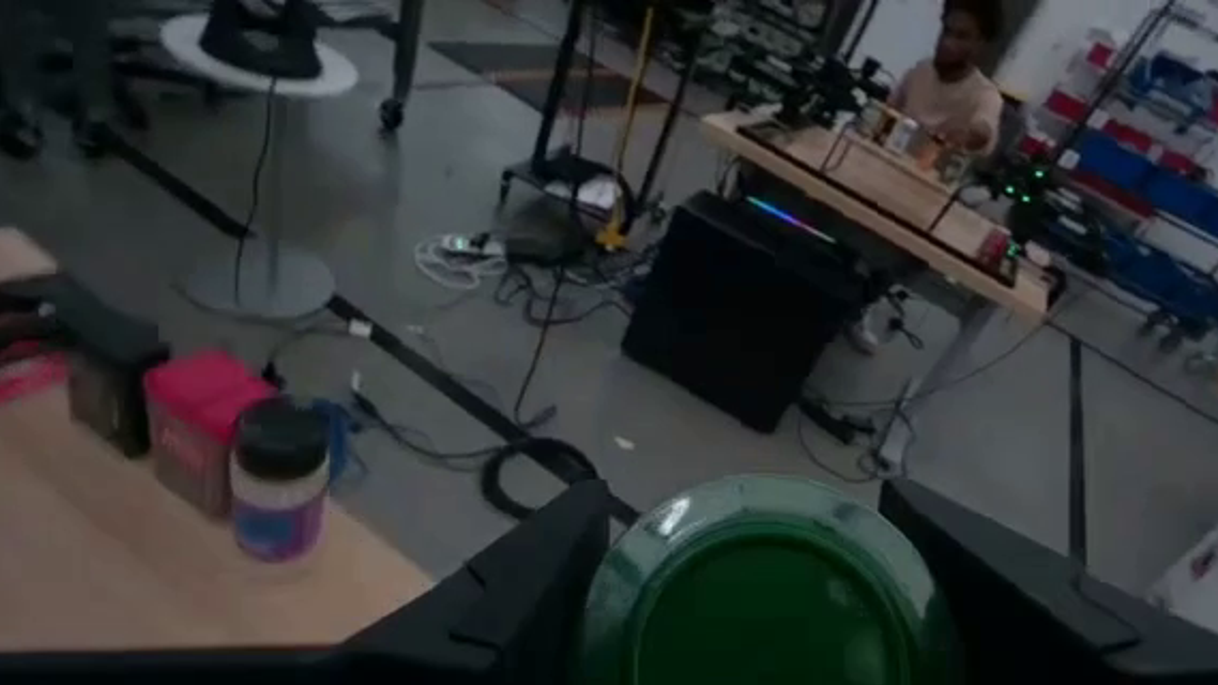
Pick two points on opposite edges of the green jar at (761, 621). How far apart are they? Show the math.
Real span ≈ 4.2 cm
Edge pixels: (581, 621), (949, 621)
Apparent span = 949 - 581 = 368 px
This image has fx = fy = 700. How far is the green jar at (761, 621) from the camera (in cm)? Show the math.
Distance = focal length × real span / apparent span = 700 × 4.2 / 368 = 8.0 cm
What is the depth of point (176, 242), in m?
1.97
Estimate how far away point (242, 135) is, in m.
2.52
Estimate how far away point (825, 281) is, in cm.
210.1
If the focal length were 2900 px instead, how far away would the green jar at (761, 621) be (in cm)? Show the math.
Distance = focal length × real span / apparent span = 2900 × 4.2 / 368 = 33.1 cm
